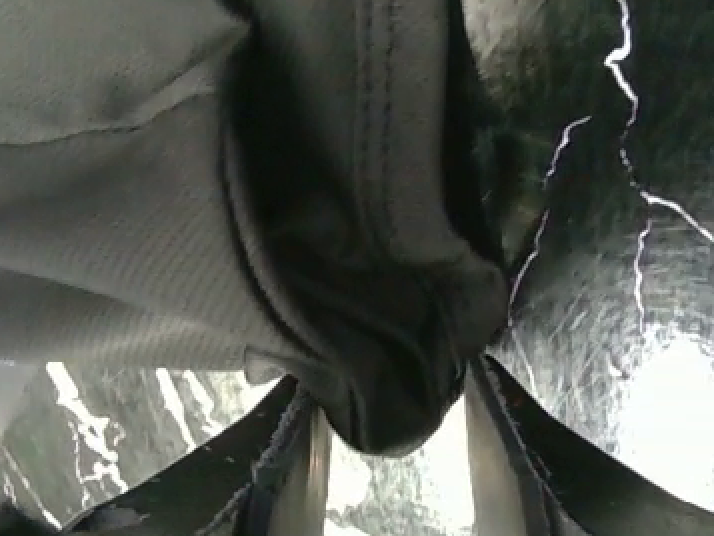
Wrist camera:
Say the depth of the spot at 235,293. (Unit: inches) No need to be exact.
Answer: I'd say 5 inches.
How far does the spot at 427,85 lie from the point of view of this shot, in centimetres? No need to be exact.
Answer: Close to 12 centimetres.
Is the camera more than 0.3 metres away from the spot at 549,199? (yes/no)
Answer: no
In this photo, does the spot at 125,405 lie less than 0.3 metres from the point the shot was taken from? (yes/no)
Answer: yes
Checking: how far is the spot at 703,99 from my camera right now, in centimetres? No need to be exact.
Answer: Depth: 11 centimetres.
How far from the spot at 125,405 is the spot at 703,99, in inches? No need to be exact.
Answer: About 6 inches.
